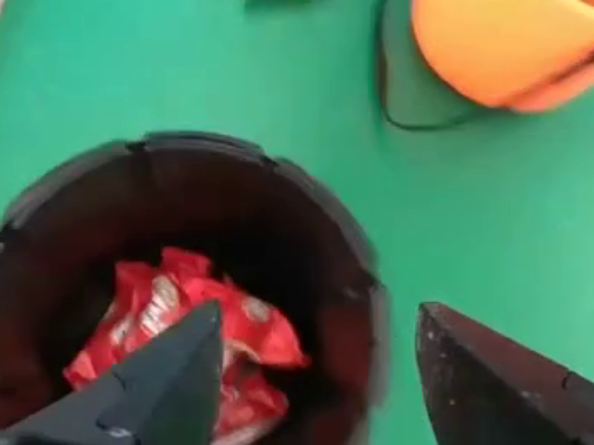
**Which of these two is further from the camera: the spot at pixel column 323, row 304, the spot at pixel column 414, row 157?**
spot at pixel column 414, row 157

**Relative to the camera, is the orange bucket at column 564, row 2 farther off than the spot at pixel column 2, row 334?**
yep

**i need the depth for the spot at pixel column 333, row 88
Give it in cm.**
42.7

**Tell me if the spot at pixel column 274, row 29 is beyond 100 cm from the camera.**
nope

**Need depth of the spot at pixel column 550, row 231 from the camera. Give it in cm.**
41.8

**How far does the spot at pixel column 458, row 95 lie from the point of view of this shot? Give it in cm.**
44.4

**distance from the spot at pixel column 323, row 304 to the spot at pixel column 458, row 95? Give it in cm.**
23.8

